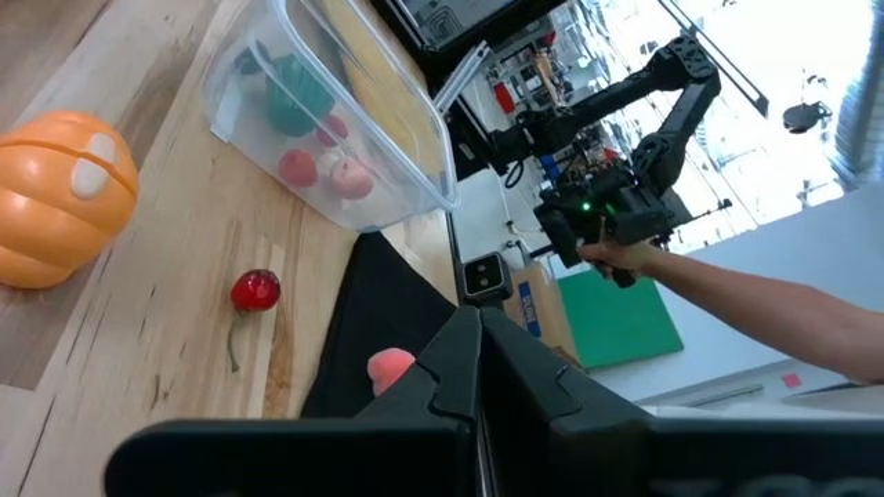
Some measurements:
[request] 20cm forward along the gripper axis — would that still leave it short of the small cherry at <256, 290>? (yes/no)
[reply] No.
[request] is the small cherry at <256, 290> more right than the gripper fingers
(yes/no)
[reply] No.
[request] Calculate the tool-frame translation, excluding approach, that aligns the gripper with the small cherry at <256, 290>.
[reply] 10.3cm left; 3.7cm down.
